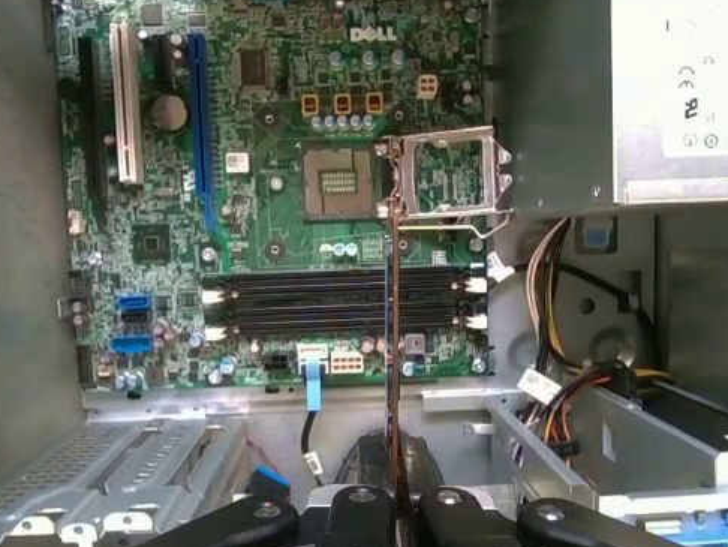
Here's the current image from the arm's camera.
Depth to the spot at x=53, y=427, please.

315 millimetres

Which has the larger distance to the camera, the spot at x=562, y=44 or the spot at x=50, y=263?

The spot at x=50, y=263

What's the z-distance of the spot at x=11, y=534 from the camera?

208 millimetres

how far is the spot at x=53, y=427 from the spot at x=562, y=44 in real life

317 millimetres

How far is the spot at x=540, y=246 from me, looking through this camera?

346 millimetres

